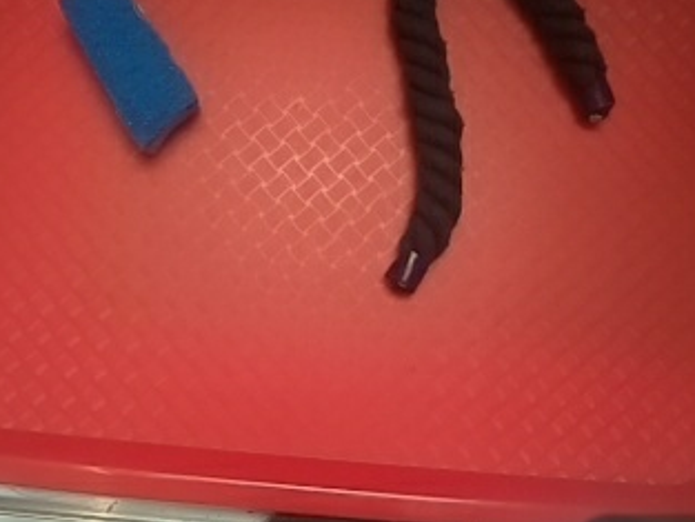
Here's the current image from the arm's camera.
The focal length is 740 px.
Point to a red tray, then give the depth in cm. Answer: (294, 436), 27.8 cm
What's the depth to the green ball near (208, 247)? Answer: I don't see a green ball.
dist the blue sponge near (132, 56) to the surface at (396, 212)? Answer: 11.6 cm
